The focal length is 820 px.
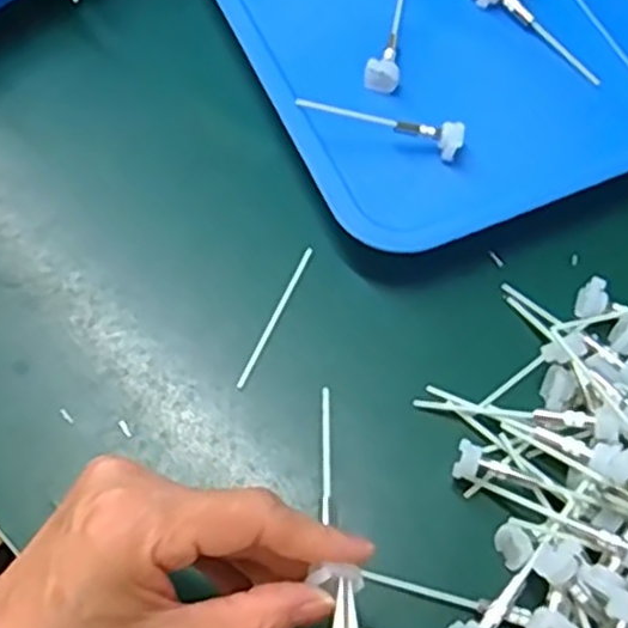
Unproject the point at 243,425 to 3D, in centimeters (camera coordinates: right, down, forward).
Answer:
(-3.2, 5.0, 36.5)

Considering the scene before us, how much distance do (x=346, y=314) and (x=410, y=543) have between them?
0.365ft

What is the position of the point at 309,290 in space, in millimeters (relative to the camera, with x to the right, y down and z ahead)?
(-2, -12, 395)

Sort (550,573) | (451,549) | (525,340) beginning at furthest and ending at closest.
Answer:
(525,340) > (451,549) > (550,573)

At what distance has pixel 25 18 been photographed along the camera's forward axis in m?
0.476

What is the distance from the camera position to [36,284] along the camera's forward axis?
39.3 centimetres

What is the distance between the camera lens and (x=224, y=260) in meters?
0.401

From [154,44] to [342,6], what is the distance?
11.2cm

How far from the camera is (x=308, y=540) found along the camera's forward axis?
0.260 m

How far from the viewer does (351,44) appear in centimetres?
46.7

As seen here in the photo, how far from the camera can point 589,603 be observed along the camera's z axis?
1.038 ft

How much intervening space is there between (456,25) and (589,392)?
0.777 feet

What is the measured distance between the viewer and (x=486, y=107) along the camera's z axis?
1.482 feet

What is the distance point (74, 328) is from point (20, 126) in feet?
0.426

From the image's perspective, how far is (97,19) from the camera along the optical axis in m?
0.475

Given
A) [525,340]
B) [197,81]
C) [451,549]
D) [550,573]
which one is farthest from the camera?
[197,81]

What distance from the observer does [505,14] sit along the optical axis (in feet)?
1.560

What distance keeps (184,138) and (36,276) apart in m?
0.106

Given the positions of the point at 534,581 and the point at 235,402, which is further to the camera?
the point at 235,402

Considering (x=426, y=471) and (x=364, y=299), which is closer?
(x=426, y=471)

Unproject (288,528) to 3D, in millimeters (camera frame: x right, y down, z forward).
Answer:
(-8, 68, 257)

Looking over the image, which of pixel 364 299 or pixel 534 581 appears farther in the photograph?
pixel 364 299

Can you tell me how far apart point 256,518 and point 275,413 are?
117 millimetres
